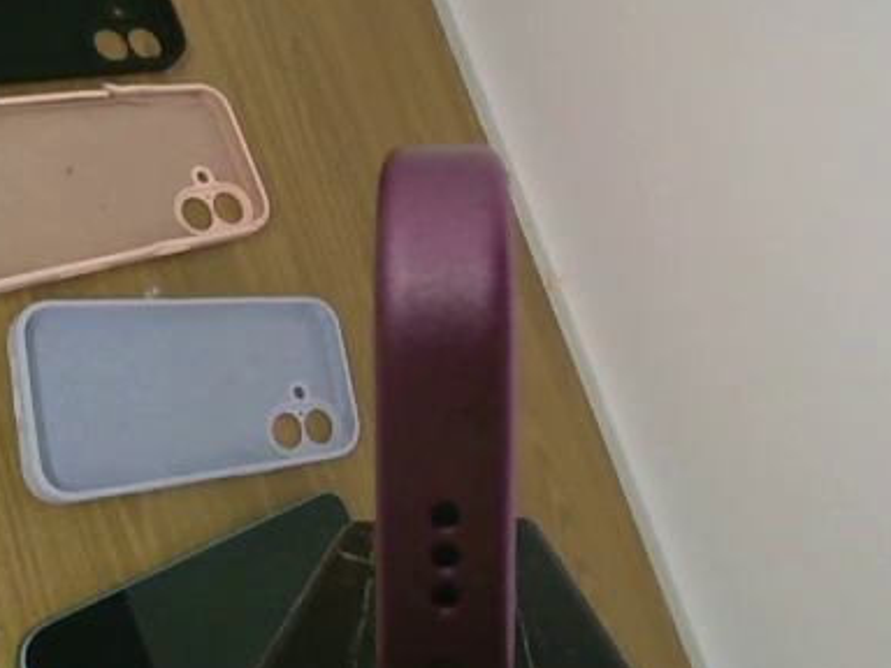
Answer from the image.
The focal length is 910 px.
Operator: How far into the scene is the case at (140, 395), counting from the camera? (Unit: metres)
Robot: 0.364 metres.
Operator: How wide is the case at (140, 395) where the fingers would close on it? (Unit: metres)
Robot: 0.075 metres.
